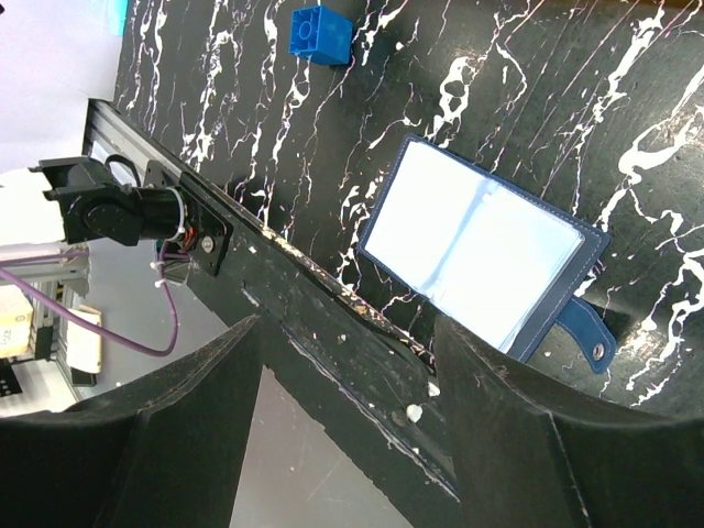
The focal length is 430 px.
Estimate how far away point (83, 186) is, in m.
0.42
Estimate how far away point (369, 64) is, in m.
0.35
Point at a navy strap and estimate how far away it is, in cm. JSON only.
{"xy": [578, 318], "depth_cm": 26.1}
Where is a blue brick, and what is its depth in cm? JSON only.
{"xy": [321, 33], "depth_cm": 32.6}
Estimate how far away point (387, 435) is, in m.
0.36
